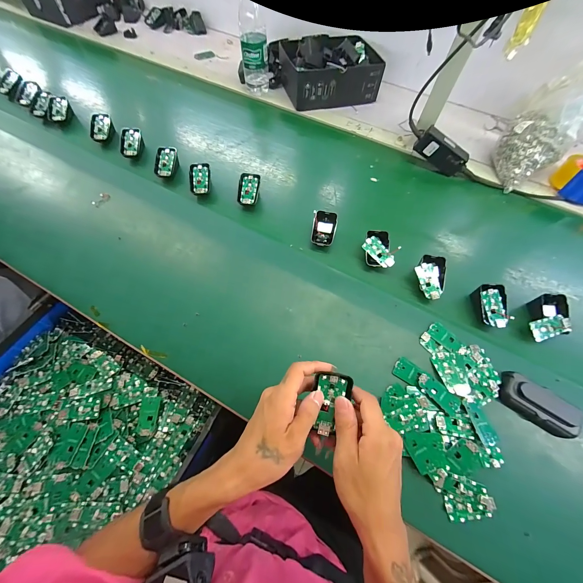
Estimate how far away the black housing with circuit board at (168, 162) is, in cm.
58.8
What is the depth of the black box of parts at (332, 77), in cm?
72.5
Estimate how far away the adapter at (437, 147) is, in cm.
59.4
